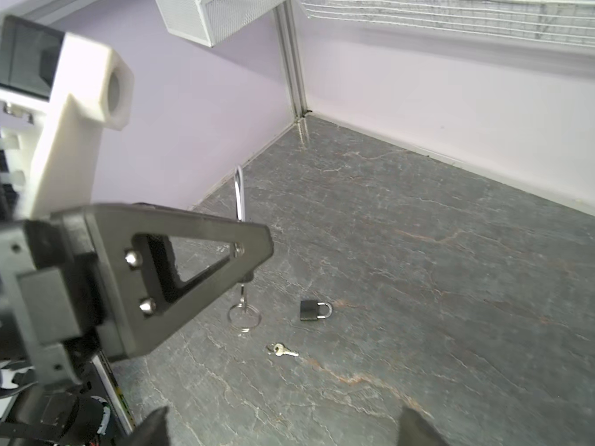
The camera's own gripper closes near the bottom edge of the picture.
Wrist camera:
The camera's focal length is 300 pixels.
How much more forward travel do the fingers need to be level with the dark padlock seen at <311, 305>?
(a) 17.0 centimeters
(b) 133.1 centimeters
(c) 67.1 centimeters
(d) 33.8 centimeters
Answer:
d
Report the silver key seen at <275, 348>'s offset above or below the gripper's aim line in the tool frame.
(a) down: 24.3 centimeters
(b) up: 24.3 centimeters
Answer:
a
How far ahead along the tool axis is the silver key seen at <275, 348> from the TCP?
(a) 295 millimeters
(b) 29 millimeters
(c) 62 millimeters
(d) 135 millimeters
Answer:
a
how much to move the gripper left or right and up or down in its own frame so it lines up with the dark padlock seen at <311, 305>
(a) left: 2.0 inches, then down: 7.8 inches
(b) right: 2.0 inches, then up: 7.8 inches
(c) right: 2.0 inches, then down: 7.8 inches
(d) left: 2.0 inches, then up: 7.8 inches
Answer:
c
